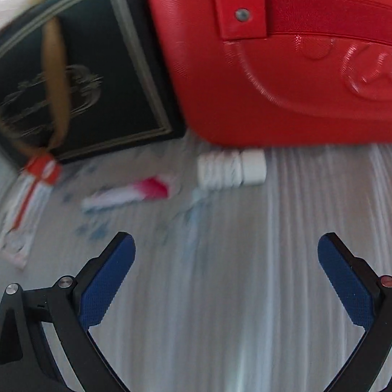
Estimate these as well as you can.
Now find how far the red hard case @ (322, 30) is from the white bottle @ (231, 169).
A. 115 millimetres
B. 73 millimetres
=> A
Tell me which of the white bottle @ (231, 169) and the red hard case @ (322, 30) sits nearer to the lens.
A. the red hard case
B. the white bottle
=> A
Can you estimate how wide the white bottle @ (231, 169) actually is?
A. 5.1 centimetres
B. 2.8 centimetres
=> B
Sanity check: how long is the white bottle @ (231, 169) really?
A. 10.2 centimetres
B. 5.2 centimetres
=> B
